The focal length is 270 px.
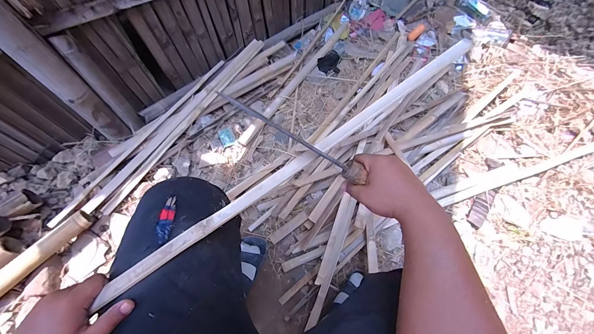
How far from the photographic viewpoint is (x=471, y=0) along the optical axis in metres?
1.271

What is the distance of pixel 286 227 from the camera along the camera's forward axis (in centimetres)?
79.6

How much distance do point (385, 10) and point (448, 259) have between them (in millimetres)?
1325

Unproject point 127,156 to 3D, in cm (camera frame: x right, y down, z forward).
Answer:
(-52.9, -3.4, 82.9)

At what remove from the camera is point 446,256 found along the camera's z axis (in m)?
0.290

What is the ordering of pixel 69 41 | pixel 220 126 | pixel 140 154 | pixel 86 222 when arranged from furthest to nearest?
pixel 220 126, pixel 140 154, pixel 86 222, pixel 69 41

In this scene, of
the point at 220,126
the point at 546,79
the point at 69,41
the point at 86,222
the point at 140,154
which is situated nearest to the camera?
the point at 69,41

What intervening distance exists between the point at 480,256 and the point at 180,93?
107.1cm

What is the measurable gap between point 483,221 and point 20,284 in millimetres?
1268

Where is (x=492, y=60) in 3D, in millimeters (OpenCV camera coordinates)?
(821, -445, 1117)

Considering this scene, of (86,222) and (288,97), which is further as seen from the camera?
(288,97)

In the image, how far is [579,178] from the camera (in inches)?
32.92

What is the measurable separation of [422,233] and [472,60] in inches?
44.74

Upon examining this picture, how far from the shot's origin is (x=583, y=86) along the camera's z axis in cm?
101.6

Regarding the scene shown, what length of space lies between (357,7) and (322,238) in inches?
44.07

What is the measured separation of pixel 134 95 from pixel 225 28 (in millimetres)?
394

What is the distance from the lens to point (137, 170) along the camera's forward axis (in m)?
0.826

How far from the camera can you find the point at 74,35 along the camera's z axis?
0.665m

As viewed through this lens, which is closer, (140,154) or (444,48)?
(140,154)

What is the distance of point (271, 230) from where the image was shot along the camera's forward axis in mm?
810

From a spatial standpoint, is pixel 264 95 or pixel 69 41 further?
pixel 264 95

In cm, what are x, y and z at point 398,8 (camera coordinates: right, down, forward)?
(47.9, -74.5, 125.4)

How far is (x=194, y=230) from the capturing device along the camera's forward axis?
0.380 m
